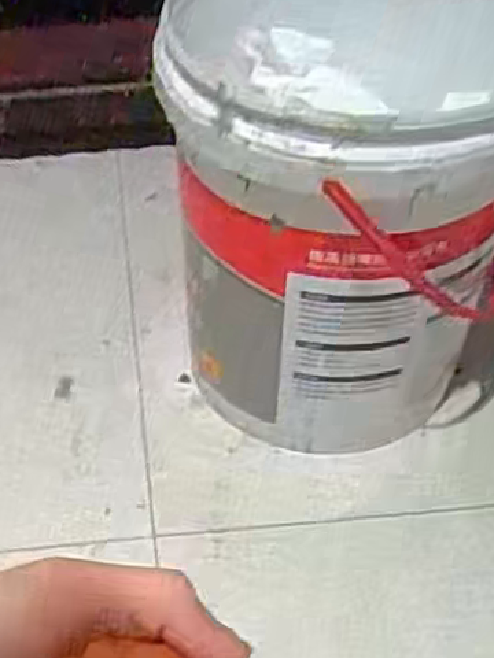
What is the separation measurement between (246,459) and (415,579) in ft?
0.647

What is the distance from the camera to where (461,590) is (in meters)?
0.789

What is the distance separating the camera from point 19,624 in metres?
0.224

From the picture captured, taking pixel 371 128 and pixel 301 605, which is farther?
pixel 301 605

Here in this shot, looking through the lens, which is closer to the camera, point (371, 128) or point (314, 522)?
point (371, 128)

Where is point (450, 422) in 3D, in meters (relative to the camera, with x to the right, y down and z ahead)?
(0.196, 0.092, 0.926)

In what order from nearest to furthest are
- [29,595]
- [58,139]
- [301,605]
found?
[29,595], [301,605], [58,139]

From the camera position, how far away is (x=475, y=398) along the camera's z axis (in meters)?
0.950

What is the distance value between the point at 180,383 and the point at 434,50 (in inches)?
15.21

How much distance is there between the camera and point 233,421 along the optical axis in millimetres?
894

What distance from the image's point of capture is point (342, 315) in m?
0.759

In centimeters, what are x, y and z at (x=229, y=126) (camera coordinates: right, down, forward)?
(-1.3, -13.7, 65.7)

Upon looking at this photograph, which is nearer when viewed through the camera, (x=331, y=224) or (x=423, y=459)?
(x=331, y=224)

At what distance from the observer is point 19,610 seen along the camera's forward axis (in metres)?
0.225

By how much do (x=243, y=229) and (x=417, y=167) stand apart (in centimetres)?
14.8

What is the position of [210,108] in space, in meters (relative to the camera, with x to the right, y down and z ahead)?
(-0.027, -0.156, 0.686)

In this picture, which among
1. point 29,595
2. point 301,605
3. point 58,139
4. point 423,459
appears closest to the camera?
point 29,595

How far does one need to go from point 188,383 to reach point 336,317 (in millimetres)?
229

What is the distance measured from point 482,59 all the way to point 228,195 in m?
0.324

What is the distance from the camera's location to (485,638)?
76.1 centimetres

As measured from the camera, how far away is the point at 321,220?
686 mm

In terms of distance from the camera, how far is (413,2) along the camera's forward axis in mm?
859

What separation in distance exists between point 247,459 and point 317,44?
0.387 meters
